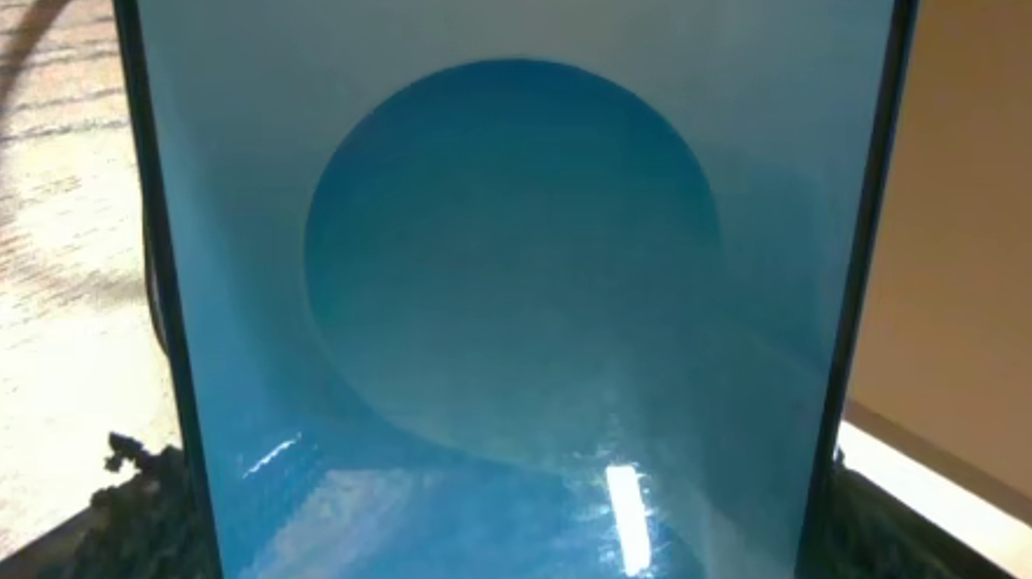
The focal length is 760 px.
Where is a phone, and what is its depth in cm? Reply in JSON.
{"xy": [514, 38], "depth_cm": 7.4}
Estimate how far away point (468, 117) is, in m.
0.076
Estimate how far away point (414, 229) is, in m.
0.080
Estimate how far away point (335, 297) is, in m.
0.081
